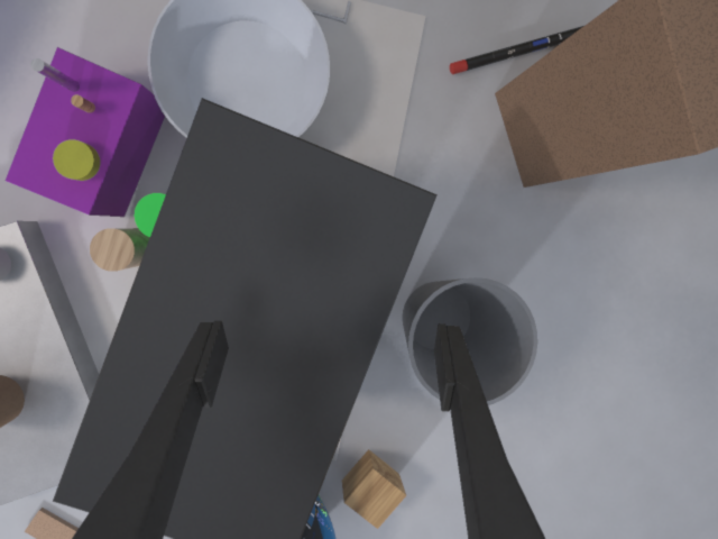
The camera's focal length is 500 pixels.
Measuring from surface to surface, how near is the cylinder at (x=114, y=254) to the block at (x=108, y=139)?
1.2cm

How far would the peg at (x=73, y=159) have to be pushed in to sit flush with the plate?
1.1cm

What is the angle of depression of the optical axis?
83°

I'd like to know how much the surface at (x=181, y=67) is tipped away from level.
66°

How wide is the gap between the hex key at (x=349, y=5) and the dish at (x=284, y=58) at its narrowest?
1.9cm

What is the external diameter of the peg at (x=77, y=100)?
0.7cm

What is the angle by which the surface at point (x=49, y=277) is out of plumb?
0°

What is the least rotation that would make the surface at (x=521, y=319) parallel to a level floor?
82°

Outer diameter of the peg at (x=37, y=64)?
0.7cm

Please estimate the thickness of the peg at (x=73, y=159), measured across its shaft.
2.6cm

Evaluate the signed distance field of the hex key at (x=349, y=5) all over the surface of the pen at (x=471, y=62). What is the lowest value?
9.1cm

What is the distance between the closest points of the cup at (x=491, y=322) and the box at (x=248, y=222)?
4.2cm

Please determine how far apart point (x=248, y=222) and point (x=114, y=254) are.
20.7cm

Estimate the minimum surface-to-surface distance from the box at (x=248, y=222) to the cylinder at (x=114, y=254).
5.5cm

